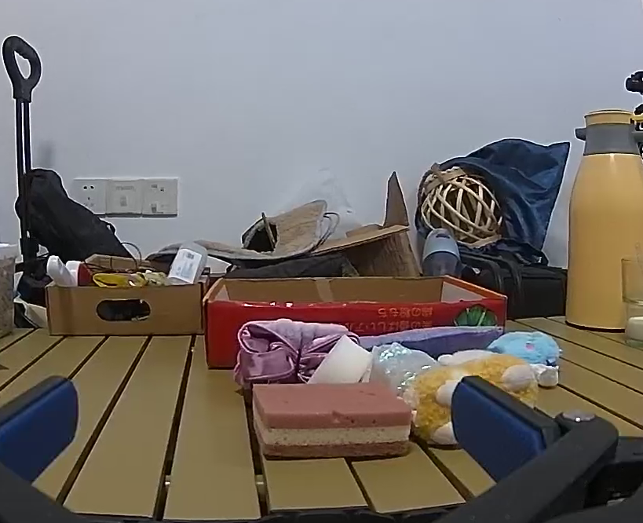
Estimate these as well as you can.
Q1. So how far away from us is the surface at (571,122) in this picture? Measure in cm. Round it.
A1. The surface at (571,122) sits about 148 cm away.

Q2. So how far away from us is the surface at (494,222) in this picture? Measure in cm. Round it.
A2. The surface at (494,222) sits about 127 cm away.

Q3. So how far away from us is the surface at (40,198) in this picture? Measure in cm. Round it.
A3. The surface at (40,198) sits about 106 cm away.

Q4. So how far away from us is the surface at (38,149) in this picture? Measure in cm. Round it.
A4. The surface at (38,149) sits about 127 cm away.

